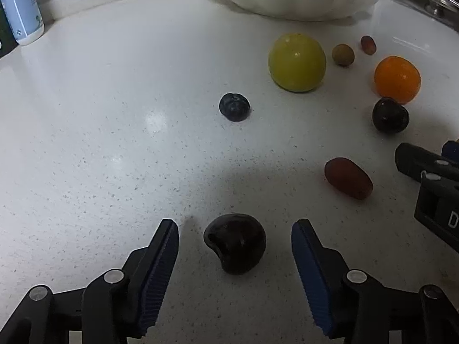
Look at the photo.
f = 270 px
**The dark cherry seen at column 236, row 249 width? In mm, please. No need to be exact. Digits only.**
25

